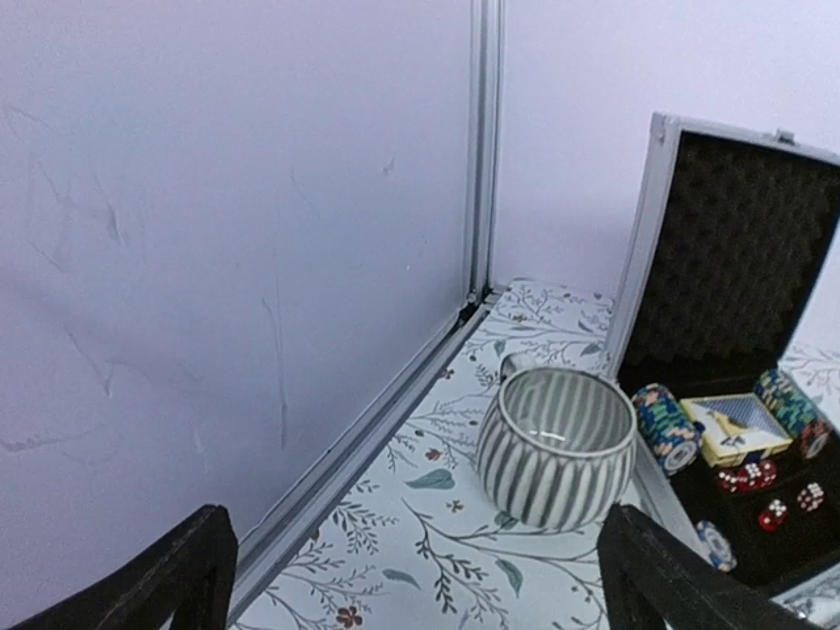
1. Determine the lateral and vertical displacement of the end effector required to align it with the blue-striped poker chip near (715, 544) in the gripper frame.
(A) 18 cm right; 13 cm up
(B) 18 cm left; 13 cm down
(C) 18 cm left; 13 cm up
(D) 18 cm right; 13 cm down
D
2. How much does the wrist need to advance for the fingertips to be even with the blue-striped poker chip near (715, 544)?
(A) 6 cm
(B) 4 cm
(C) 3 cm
A
